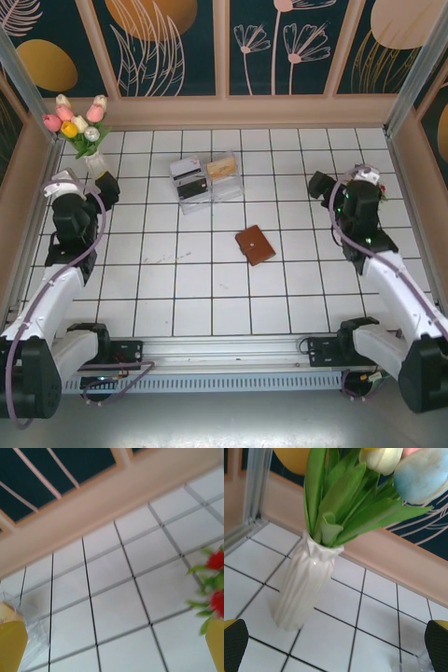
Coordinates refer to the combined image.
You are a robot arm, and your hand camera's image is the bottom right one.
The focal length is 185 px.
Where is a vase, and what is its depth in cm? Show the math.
Pixel: (304, 583)
Edges: (285, 574), (321, 591)
Size in pixels = sqrt((321 - 285)**2 + (591 - 574)**2) = 40 px
Real size ~ 5.4 cm
Depth = focal length * real size / size in pixels = 185 * 5.4 / 40 = 25.0 cm
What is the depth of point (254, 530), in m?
0.46
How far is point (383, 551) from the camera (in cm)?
52.4
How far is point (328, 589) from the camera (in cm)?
41.2
